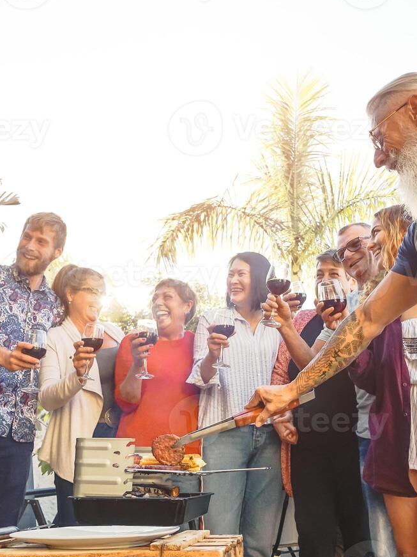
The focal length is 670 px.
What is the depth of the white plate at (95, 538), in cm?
143.8
